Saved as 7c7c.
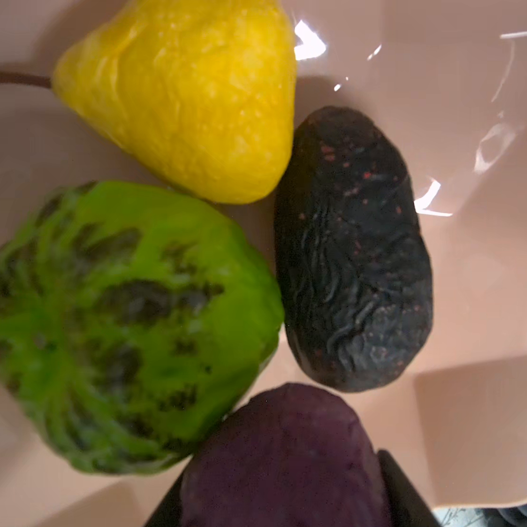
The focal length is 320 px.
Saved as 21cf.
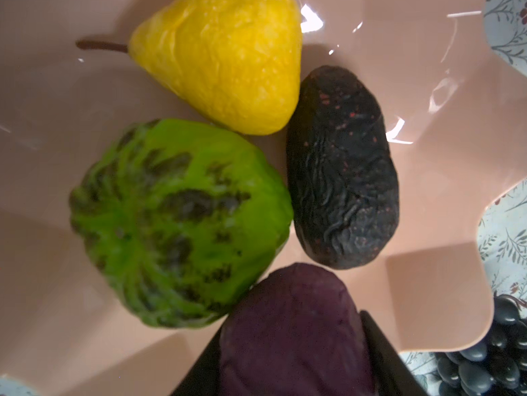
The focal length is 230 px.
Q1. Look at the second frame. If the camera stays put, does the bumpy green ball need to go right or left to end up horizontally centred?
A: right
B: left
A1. A

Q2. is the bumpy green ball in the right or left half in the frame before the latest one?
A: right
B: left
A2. B

